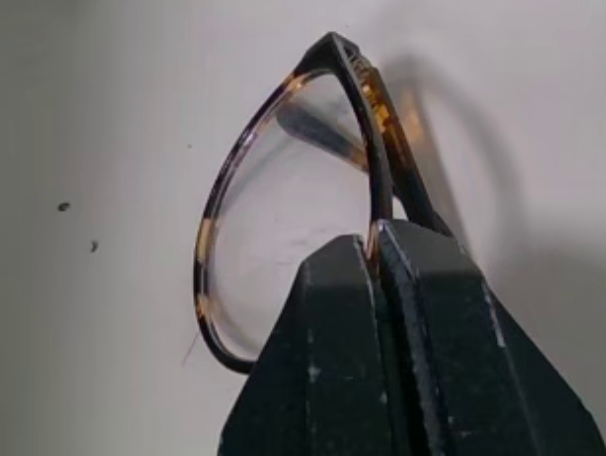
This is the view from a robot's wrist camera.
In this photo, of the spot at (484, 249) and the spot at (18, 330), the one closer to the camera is the spot at (484, 249).
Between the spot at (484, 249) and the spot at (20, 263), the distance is 9 cm.
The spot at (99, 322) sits 15 cm from the camera.
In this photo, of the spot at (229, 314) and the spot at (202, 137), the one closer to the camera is the spot at (229, 314).
